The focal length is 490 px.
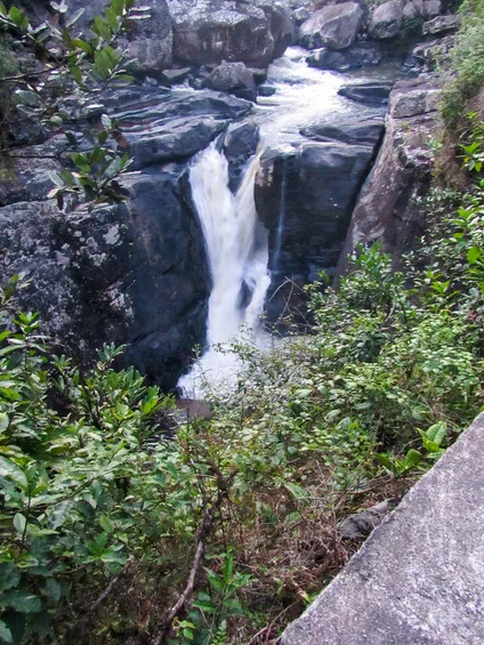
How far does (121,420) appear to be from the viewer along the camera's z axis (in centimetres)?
212

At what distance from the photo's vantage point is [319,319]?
13.3ft

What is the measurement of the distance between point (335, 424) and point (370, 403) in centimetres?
23

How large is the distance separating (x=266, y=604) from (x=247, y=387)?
202cm

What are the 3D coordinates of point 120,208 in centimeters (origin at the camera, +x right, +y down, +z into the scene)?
(-202, -190, 814)

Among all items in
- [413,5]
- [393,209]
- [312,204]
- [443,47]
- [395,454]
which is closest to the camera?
[395,454]

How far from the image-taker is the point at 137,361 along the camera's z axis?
8.63m

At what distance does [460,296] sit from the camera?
3.79 m

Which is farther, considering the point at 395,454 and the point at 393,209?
the point at 393,209

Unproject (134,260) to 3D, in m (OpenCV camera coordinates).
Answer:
(-1.86, -1.06, 8.44)

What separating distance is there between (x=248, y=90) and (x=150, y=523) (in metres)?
12.6

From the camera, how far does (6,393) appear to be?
162cm

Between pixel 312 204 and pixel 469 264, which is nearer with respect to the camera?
pixel 469 264

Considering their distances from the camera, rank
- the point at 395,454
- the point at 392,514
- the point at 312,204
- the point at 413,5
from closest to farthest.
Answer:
the point at 392,514 → the point at 395,454 → the point at 312,204 → the point at 413,5

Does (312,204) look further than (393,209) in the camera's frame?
Yes

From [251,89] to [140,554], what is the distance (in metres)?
12.8

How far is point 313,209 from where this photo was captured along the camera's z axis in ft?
30.7

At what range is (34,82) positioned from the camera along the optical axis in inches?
75.9

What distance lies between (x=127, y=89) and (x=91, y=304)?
6676 mm

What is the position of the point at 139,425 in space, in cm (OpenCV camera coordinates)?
(-47, 48, 229)

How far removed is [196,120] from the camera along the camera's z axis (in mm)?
10595

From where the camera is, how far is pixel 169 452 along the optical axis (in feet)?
7.42

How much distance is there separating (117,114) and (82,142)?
1552 mm
